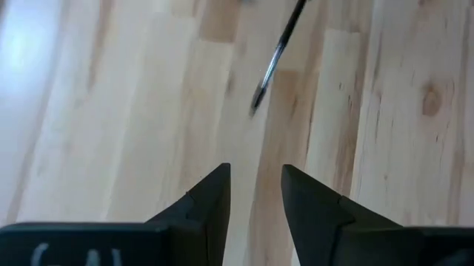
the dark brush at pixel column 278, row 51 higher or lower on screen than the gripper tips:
higher
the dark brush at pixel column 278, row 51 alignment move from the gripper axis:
right 2.9cm, up 5.2cm
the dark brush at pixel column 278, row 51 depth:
24.0cm
